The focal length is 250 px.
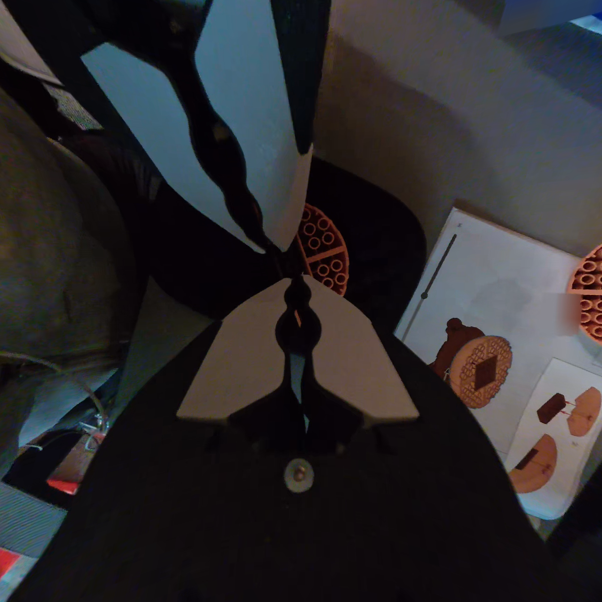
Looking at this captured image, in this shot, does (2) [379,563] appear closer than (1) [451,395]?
Yes

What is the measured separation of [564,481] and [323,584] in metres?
0.270

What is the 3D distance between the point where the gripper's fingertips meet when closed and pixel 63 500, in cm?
42.3

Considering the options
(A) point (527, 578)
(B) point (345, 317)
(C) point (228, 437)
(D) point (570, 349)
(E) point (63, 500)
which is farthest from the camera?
(E) point (63, 500)

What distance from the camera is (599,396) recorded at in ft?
0.623

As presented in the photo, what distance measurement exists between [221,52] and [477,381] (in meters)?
0.236

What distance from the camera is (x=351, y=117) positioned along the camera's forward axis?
16.7 centimetres

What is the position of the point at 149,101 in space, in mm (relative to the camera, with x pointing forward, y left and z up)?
(85, 51, 67)

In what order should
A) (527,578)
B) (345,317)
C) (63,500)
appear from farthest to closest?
(63,500) → (345,317) → (527,578)

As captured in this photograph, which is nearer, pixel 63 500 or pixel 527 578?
pixel 527 578

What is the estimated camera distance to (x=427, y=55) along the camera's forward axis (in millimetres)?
160

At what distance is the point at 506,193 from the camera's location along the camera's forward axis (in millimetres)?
170

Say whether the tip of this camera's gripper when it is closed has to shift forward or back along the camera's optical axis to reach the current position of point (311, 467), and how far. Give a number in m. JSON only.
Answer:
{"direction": "back", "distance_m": 0.093}

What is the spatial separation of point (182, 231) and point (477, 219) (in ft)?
0.657

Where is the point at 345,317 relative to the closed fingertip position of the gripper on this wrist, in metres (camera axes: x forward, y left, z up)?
(-0.046, -0.018, -0.017)

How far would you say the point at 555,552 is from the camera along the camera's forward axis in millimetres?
204

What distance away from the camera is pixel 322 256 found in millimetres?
144

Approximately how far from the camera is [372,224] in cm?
16.5

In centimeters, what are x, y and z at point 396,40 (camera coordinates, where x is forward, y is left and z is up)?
(15.9, -6.0, 16.4)

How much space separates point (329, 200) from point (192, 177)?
88 mm

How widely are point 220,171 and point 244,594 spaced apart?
4.80 inches

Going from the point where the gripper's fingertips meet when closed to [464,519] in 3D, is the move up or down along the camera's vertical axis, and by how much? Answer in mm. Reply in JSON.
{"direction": "down", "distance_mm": 48}

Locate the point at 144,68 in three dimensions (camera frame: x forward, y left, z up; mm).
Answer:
(78, 48, 71)

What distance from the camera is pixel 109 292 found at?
0.197m

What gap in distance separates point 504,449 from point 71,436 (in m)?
0.571

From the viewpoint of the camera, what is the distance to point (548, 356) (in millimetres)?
187

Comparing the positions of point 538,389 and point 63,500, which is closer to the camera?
point 538,389
